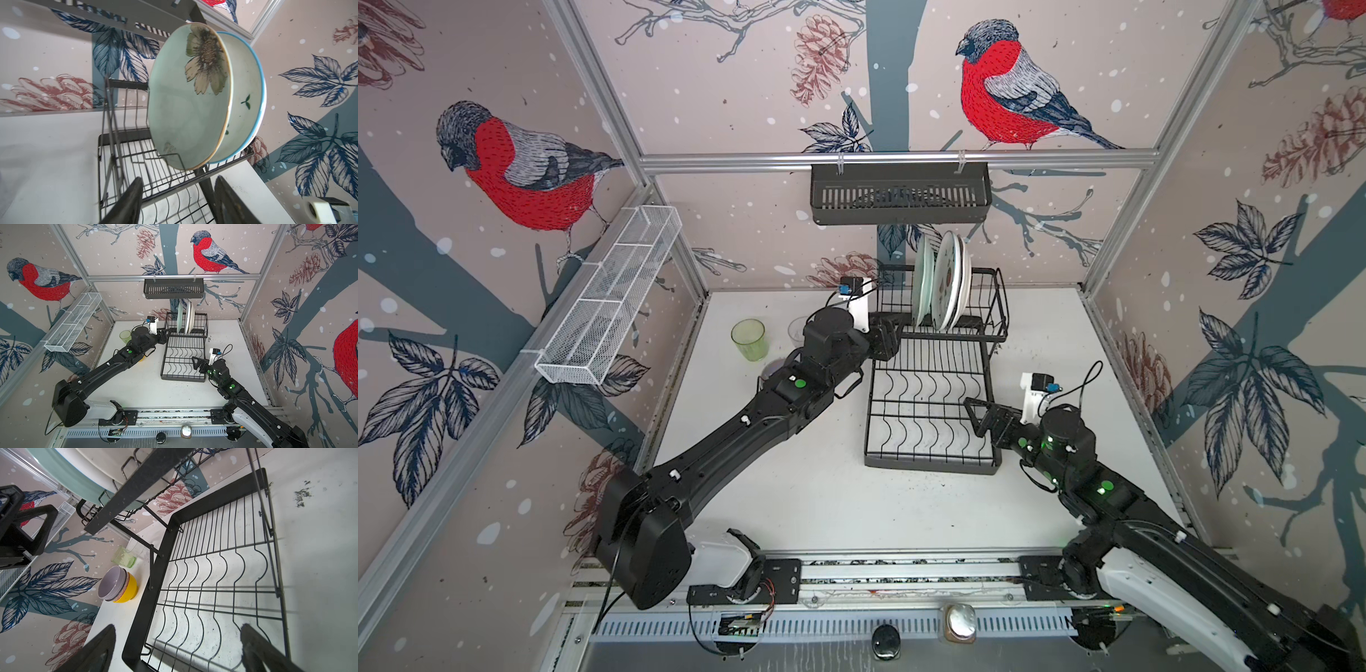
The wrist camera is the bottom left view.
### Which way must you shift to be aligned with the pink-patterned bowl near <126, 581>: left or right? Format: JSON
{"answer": "left"}

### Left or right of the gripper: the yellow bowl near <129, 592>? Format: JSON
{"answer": "left"}

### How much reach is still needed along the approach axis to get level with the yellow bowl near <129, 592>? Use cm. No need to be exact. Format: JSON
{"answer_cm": 29}

